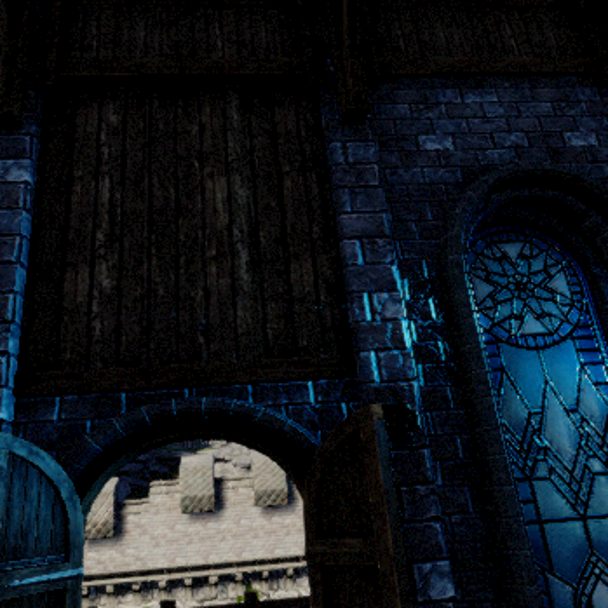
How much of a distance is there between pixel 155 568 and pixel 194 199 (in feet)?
69.7

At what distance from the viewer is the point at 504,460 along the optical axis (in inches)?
156

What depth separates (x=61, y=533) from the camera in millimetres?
3640

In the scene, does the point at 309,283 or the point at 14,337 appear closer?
the point at 14,337

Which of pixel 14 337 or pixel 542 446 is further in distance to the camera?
pixel 542 446

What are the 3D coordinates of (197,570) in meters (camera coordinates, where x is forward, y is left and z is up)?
(22.41, 4.29, -10.53)

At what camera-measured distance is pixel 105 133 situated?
16.0 ft

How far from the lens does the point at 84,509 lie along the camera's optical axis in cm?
403

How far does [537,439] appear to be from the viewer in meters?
4.74

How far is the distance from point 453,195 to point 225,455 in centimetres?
5932

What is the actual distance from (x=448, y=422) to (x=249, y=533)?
2083 cm

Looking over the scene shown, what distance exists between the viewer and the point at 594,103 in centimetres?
560

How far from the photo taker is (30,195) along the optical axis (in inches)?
176

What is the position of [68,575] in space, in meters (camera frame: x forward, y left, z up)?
(3.57, 1.52, -1.73)

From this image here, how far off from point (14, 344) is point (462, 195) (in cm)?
378

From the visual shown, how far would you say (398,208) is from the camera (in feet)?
16.0

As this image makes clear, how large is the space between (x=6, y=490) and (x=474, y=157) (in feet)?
15.0

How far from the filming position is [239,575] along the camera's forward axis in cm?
2259

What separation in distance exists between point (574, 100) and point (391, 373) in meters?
3.49

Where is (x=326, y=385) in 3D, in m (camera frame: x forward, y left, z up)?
(4.36, -0.16, -0.62)
